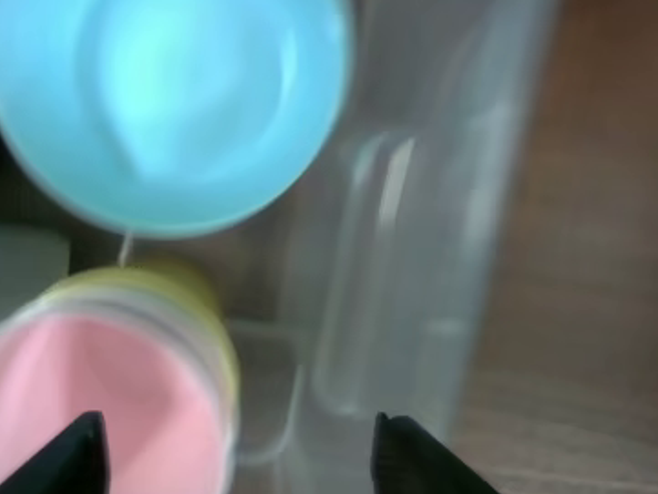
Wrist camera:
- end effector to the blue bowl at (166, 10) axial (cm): 18
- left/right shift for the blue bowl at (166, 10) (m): 0.04 left
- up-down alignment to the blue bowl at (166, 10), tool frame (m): 0.05 up
